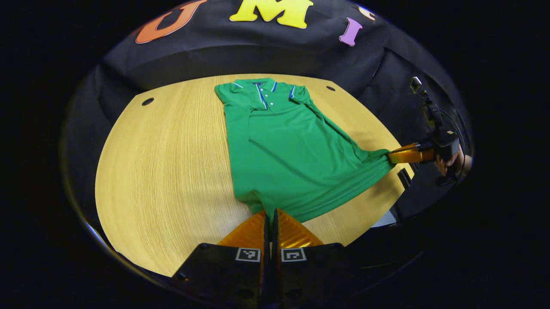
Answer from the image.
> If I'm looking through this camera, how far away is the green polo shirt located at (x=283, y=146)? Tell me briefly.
Around 10.7 inches.
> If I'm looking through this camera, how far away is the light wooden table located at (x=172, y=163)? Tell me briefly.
Around 8.1 inches.
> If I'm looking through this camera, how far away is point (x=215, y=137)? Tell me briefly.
Around 10.2 inches.
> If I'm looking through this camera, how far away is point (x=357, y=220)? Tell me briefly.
Around 7.8 inches.
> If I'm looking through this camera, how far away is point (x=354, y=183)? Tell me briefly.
Around 9.1 inches.
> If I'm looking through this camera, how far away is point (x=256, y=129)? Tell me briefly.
Around 11.2 inches.
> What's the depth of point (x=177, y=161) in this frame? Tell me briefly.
Point (x=177, y=161) sits about 8.3 inches away.
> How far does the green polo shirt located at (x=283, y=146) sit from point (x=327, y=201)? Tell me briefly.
5.7 inches or so.
